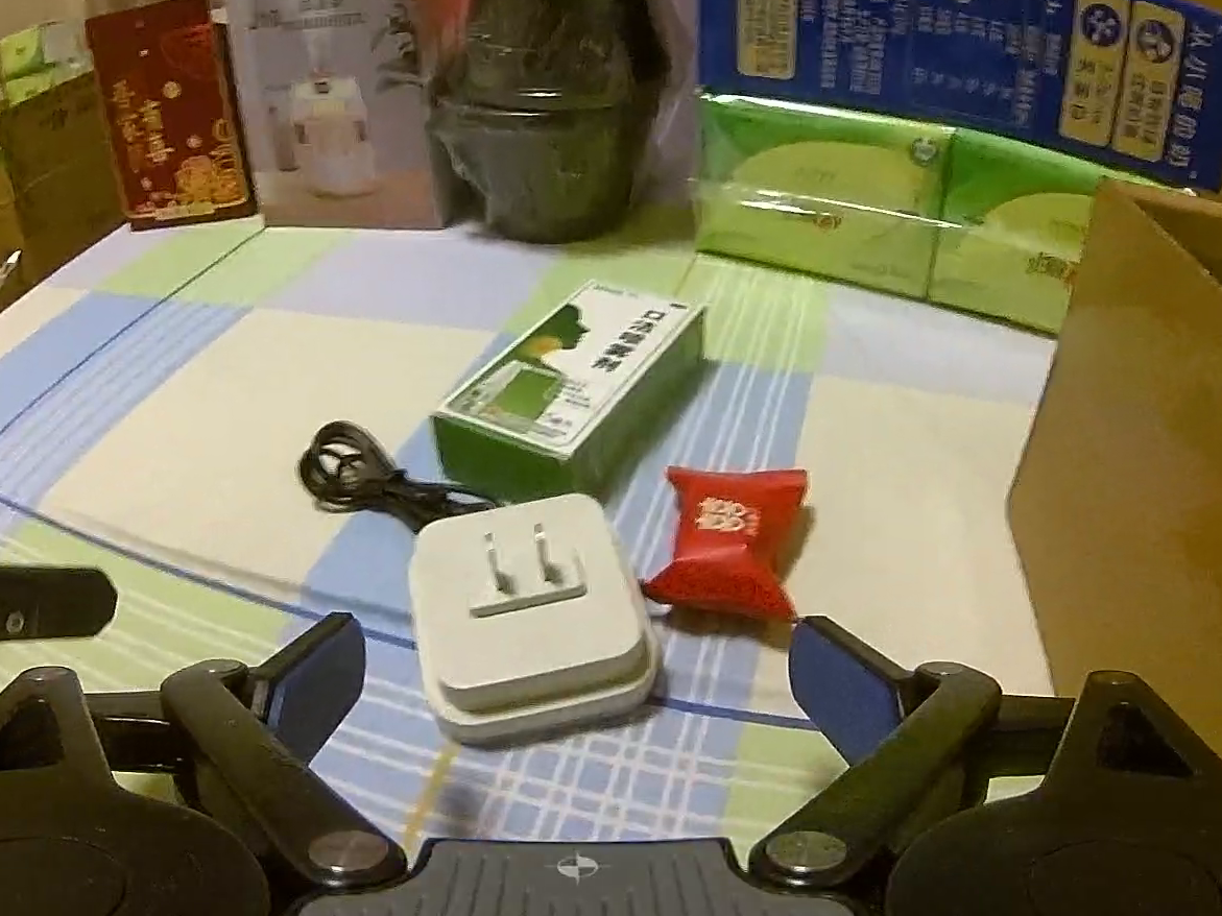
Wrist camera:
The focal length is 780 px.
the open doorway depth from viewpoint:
not visible
pixel of the green medicine box:
<578, 385>
red candy packet (x, y):
<731, 540>
estimated depth of the white charger:
195 mm
